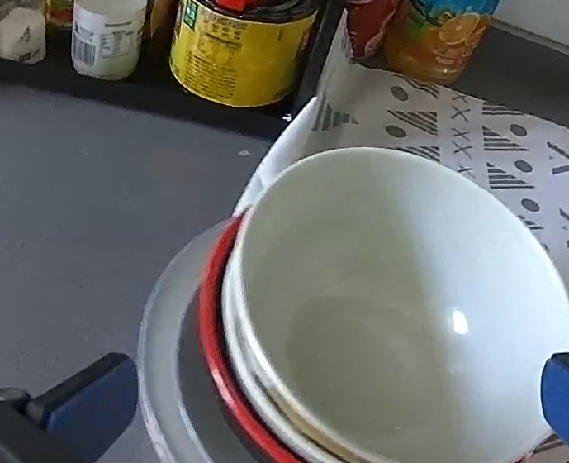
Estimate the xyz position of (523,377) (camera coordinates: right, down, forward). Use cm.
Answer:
(10.9, 6.8, 26.3)

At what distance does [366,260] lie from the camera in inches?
12.14

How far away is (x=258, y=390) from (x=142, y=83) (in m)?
0.317

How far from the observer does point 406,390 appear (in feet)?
0.954

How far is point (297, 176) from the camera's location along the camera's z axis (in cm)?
27.0

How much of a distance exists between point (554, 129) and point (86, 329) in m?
0.483

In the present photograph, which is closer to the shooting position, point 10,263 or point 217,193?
point 10,263

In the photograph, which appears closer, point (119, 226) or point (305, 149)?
point (119, 226)

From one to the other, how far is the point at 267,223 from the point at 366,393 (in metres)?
0.096

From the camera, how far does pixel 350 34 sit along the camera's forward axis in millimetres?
557

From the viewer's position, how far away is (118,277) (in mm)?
376

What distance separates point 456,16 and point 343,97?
0.126 metres

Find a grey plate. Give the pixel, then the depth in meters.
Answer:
(176, 321), 0.306 meters

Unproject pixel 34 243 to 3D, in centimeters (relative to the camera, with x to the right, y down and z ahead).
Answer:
(-16.2, 0.8, 37.4)

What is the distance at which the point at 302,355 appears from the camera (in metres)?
0.286

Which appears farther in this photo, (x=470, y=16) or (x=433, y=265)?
(x=470, y=16)

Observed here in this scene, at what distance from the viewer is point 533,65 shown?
61.9 centimetres

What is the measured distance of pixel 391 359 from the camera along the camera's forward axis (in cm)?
30.0
